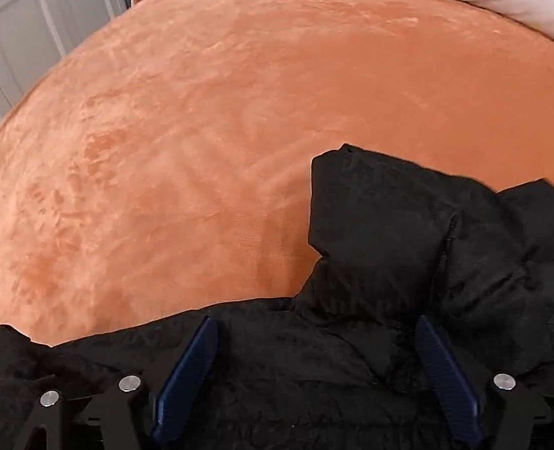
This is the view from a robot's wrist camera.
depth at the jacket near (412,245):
105 millimeters
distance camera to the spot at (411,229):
107 millimeters
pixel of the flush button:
Can't see any flush button
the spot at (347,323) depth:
113 millimeters
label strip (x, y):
Label strip not found
